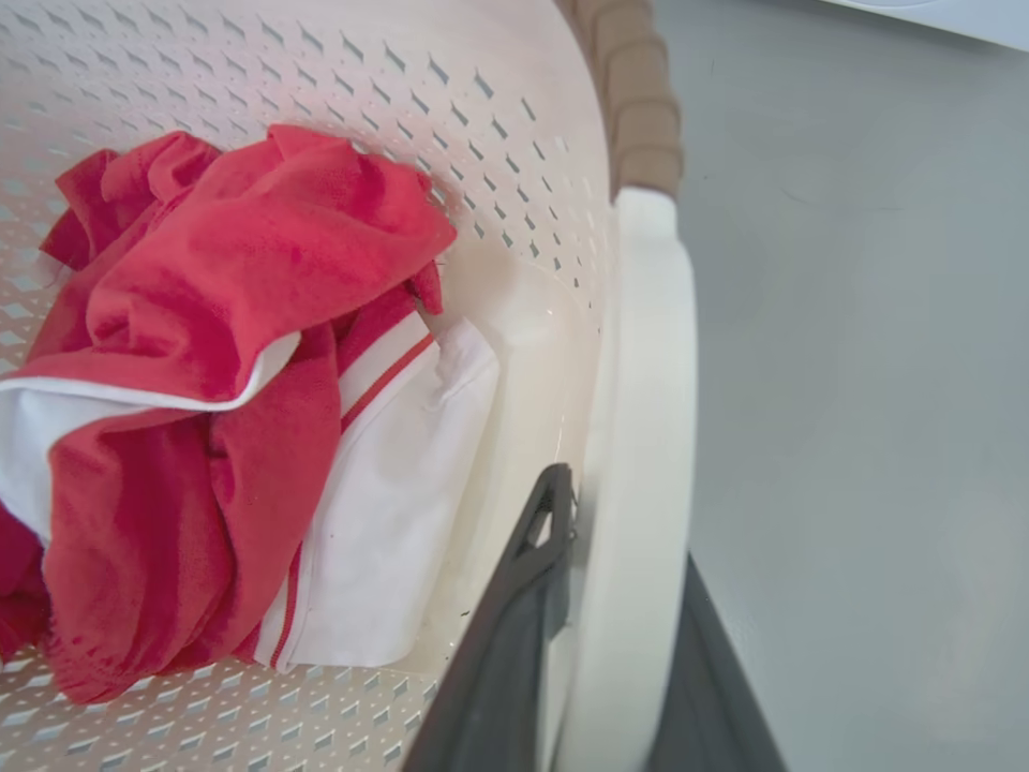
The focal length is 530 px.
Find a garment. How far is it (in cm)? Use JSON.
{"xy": [250, 253], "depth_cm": 13.4}
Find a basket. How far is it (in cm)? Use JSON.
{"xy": [460, 87], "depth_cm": 12.8}
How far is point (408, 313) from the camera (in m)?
0.165
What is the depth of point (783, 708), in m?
0.223
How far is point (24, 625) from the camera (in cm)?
15.2
